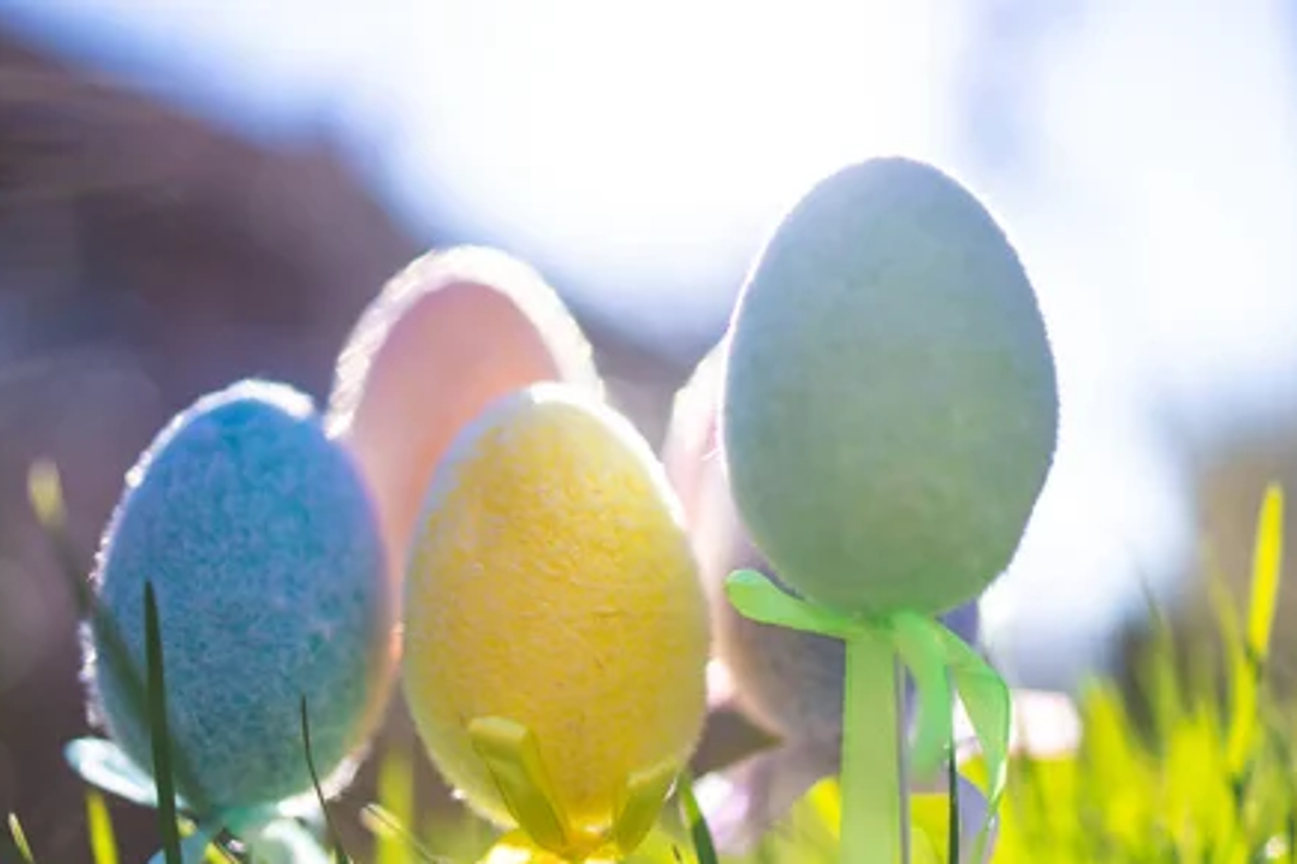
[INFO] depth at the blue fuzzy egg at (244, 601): 31.6 centimetres
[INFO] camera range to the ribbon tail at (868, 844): 31.1 centimetres
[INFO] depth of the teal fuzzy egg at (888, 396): 28.5 centimetres
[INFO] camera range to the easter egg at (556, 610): 30.1 centimetres
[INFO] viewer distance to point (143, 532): 32.2 centimetres
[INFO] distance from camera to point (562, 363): 35.1 centimetres
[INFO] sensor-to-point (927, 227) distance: 29.0 centimetres
